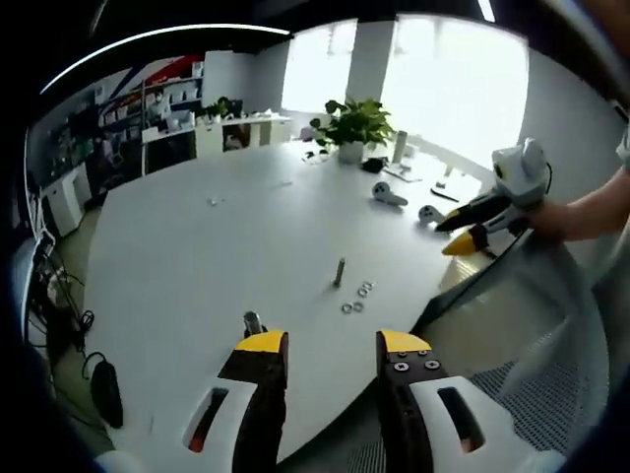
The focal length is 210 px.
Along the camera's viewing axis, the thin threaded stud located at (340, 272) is 349mm out.
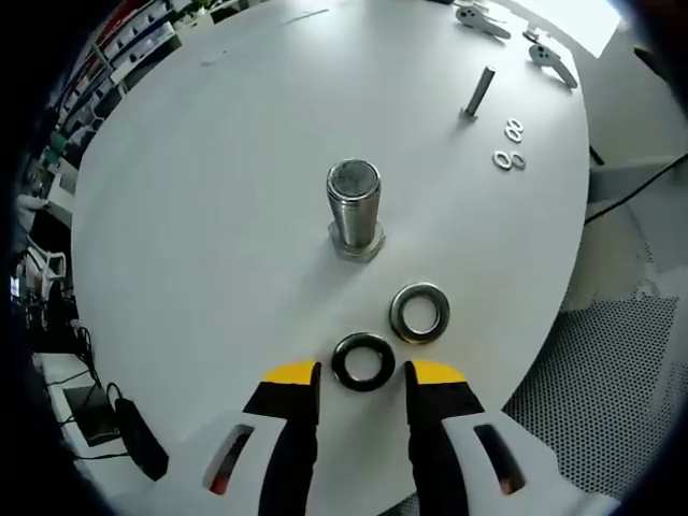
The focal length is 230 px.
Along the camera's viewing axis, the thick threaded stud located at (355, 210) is 78mm out.
